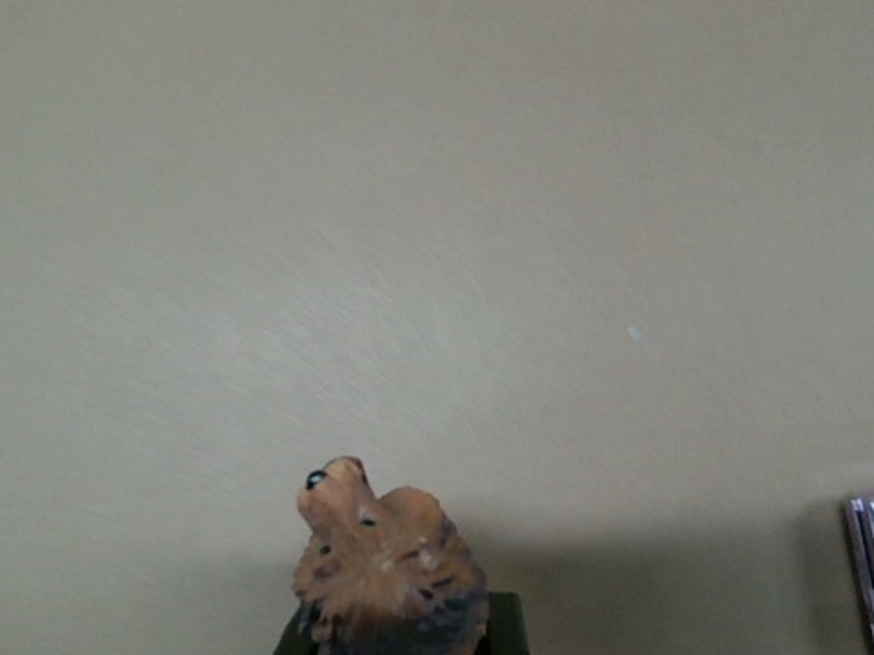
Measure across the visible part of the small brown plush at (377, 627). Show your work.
Physical size ≈ 3.3 cm
Edges: (304, 627), (484, 627)
Apparent size = 484 − 304 = 180 px
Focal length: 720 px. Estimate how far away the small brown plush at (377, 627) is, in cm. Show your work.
Distance = focal length × physical size ÷ apparent size = 720 × 3.3 ÷ 180 = 13.2 cm
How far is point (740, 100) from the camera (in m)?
0.210
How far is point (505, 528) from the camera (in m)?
0.197
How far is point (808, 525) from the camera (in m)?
0.196
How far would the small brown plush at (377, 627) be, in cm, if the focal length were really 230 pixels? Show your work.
Distance = focal length × physical size ÷ apparent size = 230 × 3.3 ÷ 180 = 4.2 cm
